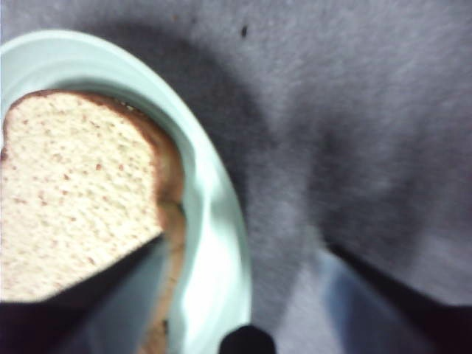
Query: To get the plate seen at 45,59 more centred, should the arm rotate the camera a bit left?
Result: yes
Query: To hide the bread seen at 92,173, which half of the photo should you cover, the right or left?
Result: left
